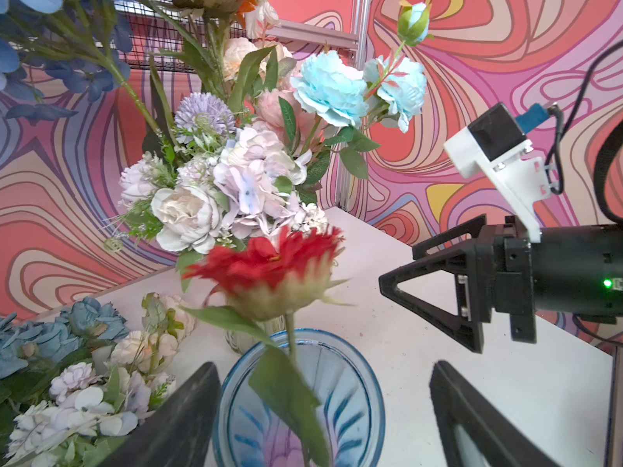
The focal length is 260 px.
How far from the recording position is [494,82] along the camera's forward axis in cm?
50.4

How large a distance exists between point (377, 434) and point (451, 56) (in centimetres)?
67.4

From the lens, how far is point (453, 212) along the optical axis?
0.65 meters

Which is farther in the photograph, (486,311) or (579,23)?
(579,23)

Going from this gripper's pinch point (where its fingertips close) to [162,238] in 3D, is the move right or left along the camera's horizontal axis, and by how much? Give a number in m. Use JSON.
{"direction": "left", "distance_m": 0.133}

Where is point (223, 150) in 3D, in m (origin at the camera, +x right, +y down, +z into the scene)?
(-0.078, -0.070, 0.238)

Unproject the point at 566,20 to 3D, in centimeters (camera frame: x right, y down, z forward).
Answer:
(42.2, -33.0, 40.5)

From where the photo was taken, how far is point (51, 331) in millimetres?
370

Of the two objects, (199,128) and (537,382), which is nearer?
(199,128)

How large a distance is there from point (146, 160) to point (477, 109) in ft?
2.02

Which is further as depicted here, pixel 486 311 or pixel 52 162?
pixel 52 162

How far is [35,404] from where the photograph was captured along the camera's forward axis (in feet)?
1.02

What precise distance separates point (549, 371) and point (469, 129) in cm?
45.7

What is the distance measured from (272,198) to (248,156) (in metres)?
0.05

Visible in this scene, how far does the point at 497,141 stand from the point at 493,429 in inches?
7.10

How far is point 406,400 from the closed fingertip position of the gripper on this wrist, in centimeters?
35.7

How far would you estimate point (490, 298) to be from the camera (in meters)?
0.16

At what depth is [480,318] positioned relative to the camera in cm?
15.9

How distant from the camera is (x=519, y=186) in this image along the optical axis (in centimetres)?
17.8

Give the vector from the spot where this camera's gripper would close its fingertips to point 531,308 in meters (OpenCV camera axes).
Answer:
(0.134, -0.006, 0.062)

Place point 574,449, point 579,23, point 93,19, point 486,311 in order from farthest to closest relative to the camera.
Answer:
point 579,23 → point 574,449 → point 93,19 → point 486,311

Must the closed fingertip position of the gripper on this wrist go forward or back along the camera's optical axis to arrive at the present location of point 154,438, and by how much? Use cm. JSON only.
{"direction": "back", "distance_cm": 2.7}

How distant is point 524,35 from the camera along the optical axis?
450 millimetres

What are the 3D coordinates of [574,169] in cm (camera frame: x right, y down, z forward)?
(47.8, -10.9, 44.6)

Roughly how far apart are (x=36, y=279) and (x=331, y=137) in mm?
580

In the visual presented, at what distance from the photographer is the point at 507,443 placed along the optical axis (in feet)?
0.18

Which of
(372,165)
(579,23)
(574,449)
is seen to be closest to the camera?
(574,449)
